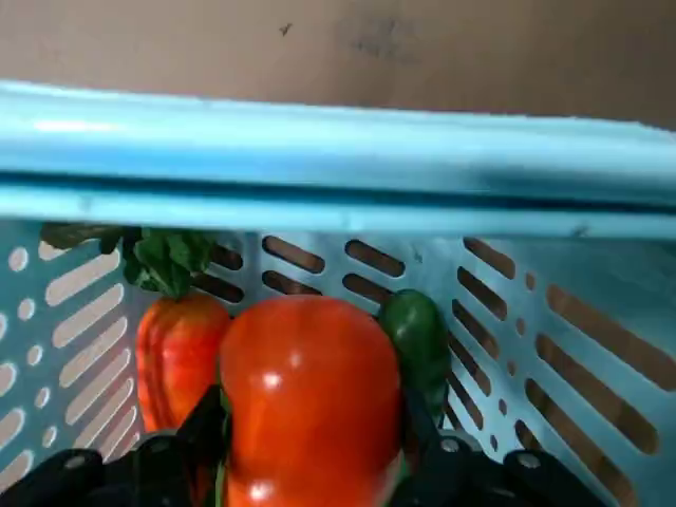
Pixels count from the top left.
Input: Which of the surface at 520,54 and the surface at 298,439 is at the greater distance from the camera?
Output: the surface at 520,54
Input: How much distance separates the camera from the surface at 466,243?
Output: 183 mm
Input: how far is the surface at 500,282 from the surface at 298,439 in real life
Output: 91 mm
Input: Out of the surface at 323,288 and the surface at 279,300, which one is the farther away?
Output: the surface at 323,288
Input: How far does the surface at 466,243 sit from the surface at 279,300?
Output: 89 mm
Input: What's the camera's distance to the surface at 525,351?
Output: 137 mm
Input: I want to know how far the surface at 500,282 is from the camera.
Output: 154 mm
